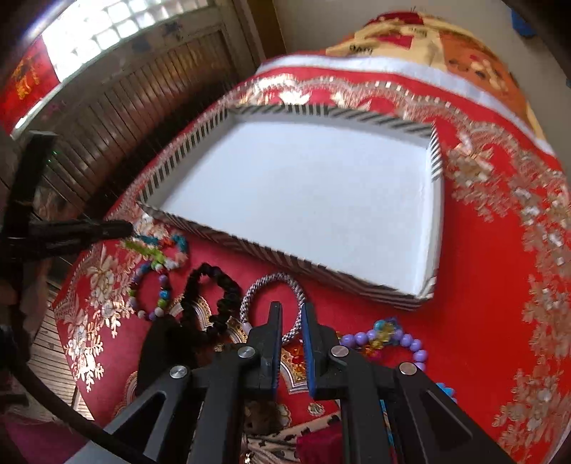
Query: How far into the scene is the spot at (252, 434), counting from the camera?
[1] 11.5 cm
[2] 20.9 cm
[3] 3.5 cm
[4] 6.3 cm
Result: [1] 11.5 cm
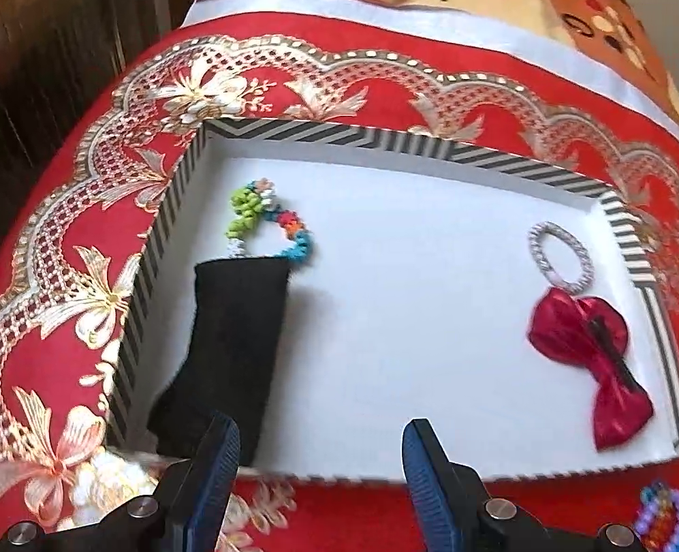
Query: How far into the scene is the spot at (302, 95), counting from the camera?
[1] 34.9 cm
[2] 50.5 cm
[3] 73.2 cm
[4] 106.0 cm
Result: [1] 34.9 cm
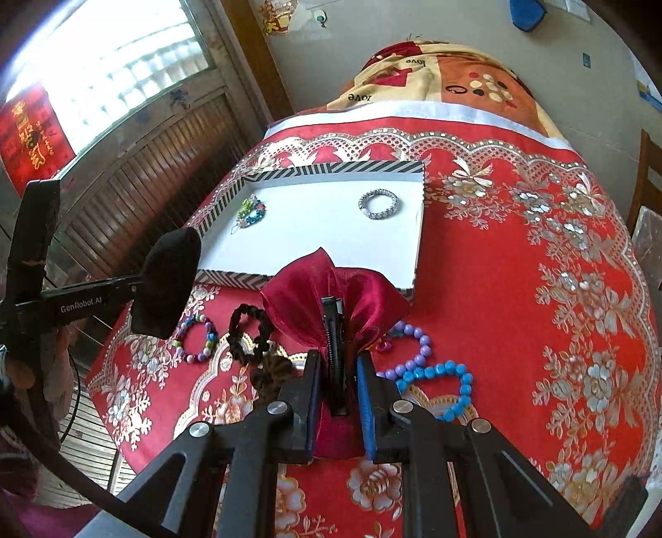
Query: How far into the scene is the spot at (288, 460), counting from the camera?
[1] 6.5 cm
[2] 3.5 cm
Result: [1] 6.5 cm
